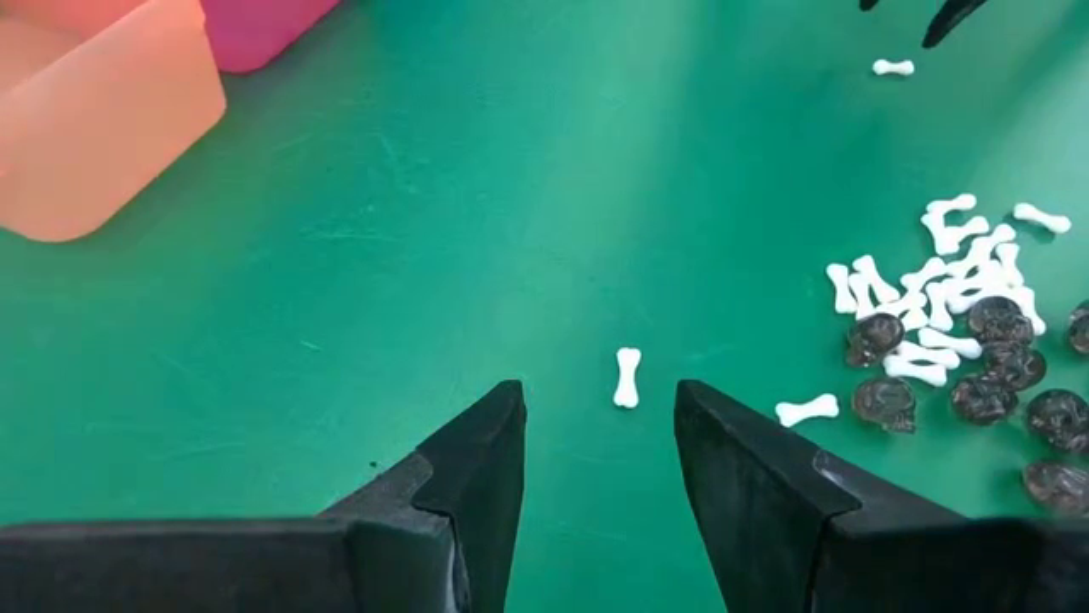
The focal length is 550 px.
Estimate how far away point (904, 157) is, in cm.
31.4
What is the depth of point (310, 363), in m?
0.223
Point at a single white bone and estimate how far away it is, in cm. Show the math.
Pixel: (628, 377)
Edge pixels: (625, 408), (628, 348)
Size in pixels = √((628 − 625)² + (408 − 348)²) = 60 px
Actual size ≈ 2.6 cm
Depth = focal length × actual size ÷ size in pixels = 550 × 2.6 ÷ 60 = 23.8 cm
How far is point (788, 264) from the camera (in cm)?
26.8
